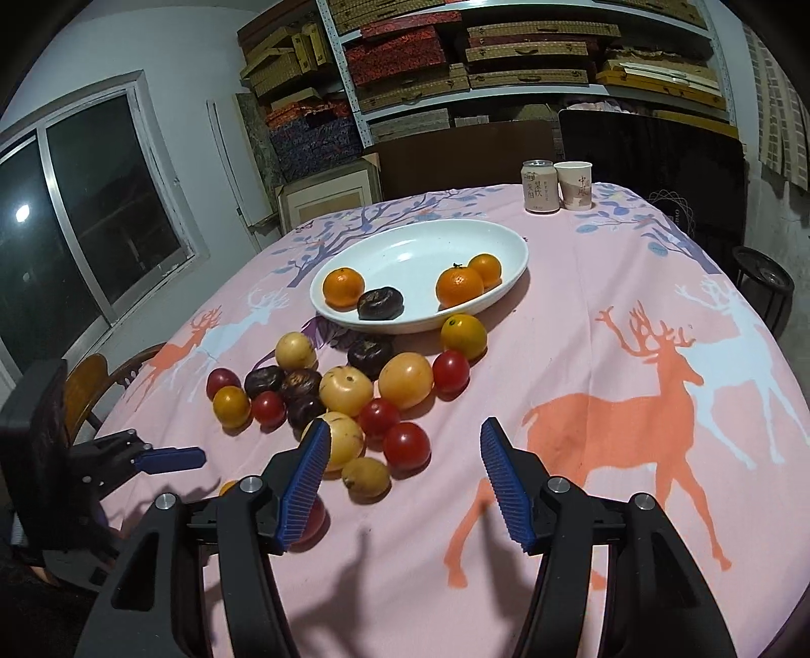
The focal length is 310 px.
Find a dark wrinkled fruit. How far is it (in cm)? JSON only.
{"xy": [381, 302], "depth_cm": 30.3}
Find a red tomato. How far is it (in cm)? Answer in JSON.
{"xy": [406, 446], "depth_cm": 18.0}
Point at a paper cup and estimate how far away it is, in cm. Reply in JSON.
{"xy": [573, 185], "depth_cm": 42.9}
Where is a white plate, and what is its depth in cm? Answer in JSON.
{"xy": [509, 238], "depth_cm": 35.4}
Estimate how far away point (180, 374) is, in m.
0.356
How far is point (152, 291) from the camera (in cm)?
105.9
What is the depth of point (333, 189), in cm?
143.1
